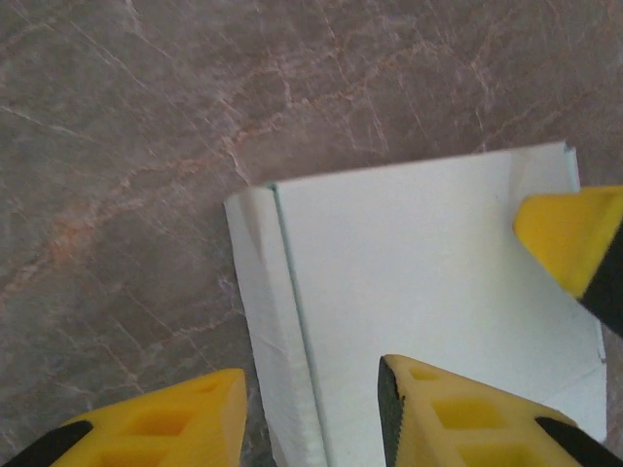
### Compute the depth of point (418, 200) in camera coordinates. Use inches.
5.2 inches.

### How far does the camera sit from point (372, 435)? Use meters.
0.122 meters.

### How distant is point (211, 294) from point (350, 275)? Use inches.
2.1 inches.

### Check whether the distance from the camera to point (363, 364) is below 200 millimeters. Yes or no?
Yes.

